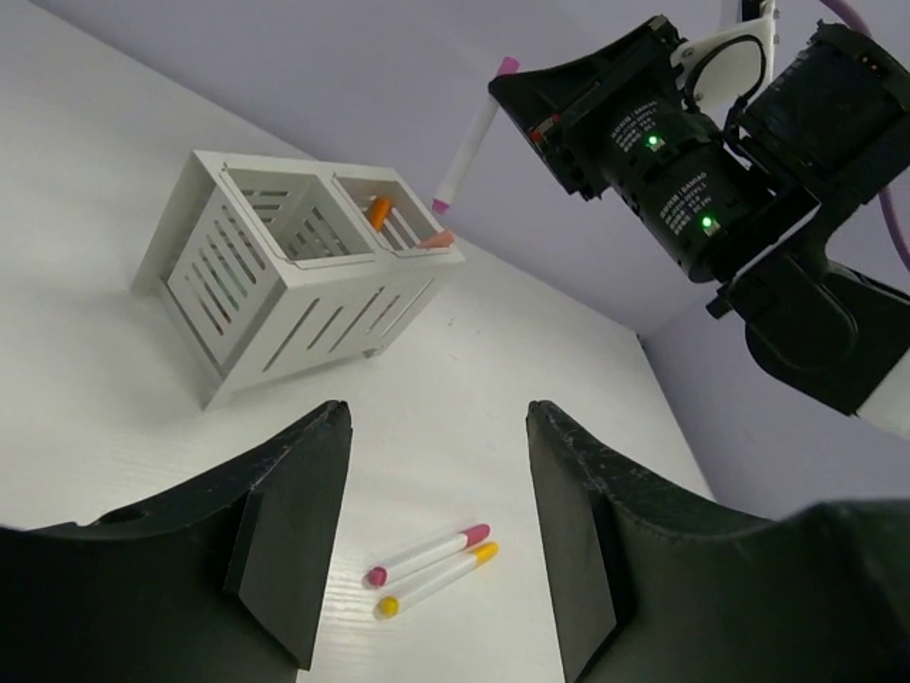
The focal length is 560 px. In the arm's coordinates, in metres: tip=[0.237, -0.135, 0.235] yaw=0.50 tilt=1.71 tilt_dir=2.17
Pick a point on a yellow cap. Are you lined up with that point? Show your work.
Yellow cap: pixel (485, 554)
Going straight down, the gripper lands at: (163, 668)
Offset right in the image ~ 0.204 m
Offset up in the image ~ 0.125 m
Image right, in the arm's axes = (cos(yaw), sin(yaw)) = (cos(0.50), sin(0.50)) = (0.878, 0.479)
Image up, in the arm's axes = (-sin(yaw), cos(yaw)) = (-0.479, 0.878)
Move = offset right * image right + offset up * image up = 0.204 * (0.878, 0.479) + 0.125 * (-0.479, 0.878) = (0.119, 0.207) m
Target = tip + move = (0.237, -0.135) + (0.119, 0.207) = (0.356, 0.072) m
Distance to move = sqrt(0.119**2 + 0.207**2) = 0.239 m
Lined up (within 0.02 m)? 0.239 >= 0.02, so no
